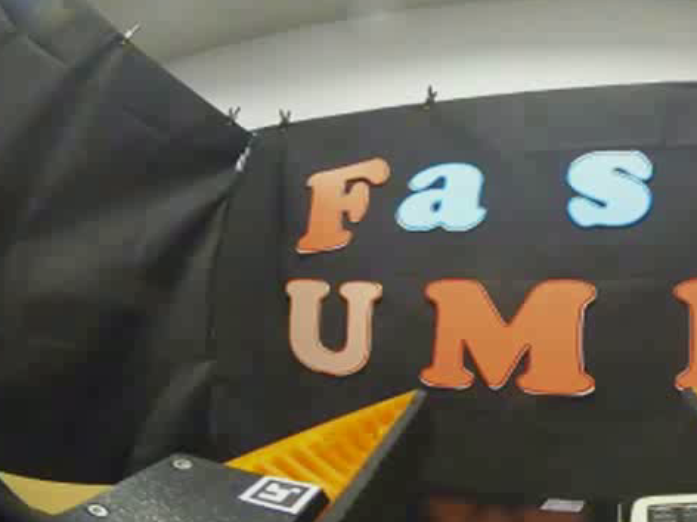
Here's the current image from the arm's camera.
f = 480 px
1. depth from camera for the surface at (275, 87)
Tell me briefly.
2.48 metres.
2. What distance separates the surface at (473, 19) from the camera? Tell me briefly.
Estimated at 2.12 metres.
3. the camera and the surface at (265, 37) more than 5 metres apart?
Nope
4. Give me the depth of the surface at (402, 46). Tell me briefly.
That's 2.23 metres.
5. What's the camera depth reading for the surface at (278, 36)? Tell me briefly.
Roughly 2.71 metres from the viewpoint.
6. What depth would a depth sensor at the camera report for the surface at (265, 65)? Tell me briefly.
It's roughly 2.62 metres from the lens.
